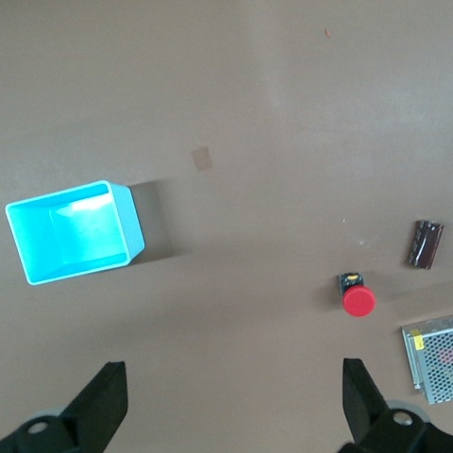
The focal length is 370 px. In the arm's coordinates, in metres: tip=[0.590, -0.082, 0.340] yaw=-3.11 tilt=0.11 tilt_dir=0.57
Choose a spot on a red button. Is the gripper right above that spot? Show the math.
Red button: at (358, 297)
Spot straight below the gripper: (275, 239)
Offset right in the image ≈ 0.101 m
Offset up in the image ≈ -0.058 m
Image right, in the arm's axes = (cos(yaw), sin(yaw)) = (cos(-3.11), sin(-3.11)) = (-1.000, -0.032)
Image up, in the arm's axes = (-sin(yaw), cos(yaw)) = (0.032, -1.000)
Move = offset right * image right + offset up * image up = 0.101 * (-1.000, -0.032) + (-0.058) * (0.032, -1.000) = (-0.103, 0.055) m
Target = tip + move = (0.590, -0.082) + (-0.103, 0.055) = (0.487, -0.027) m
Length of the move = sqrt((-0.103)^2 + 0.055^2) = 0.117 m
Lined up (within 0.02 m)? 0.117 >= 0.02, so no
